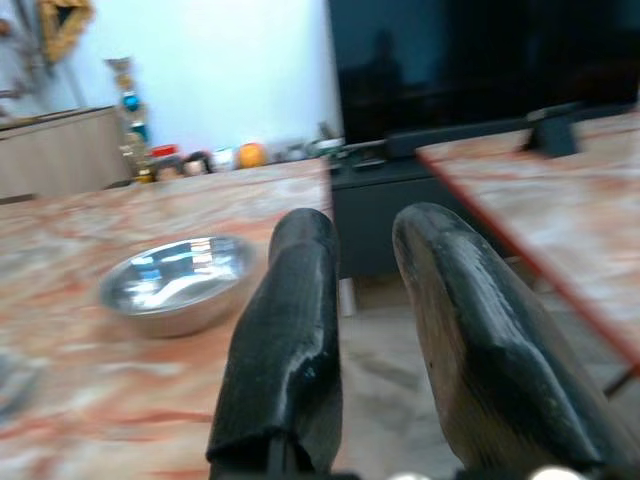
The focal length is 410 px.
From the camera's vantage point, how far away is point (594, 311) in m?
0.29

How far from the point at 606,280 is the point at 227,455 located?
351mm

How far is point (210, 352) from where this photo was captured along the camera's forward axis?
312mm

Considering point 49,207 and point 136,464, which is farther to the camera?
point 49,207

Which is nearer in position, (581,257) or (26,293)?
(581,257)

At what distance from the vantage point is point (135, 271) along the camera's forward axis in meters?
0.39

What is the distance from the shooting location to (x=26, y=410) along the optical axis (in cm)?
28.0

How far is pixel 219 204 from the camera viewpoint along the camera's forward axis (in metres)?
0.69

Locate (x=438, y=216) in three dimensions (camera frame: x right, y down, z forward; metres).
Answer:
(0.026, -0.004, 0.087)

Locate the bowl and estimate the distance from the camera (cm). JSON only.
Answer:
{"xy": [176, 284], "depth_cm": 39.0}

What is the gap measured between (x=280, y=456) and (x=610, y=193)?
55.1 cm

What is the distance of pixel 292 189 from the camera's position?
710mm

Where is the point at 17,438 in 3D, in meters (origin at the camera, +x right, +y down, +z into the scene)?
(-0.191, 0.127, 0.257)

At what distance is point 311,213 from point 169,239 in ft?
1.61

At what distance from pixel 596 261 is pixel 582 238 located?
47 mm

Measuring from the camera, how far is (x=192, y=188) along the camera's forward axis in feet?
2.67

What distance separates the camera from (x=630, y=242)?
365 mm

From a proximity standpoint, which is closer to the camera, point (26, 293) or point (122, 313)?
point (122, 313)
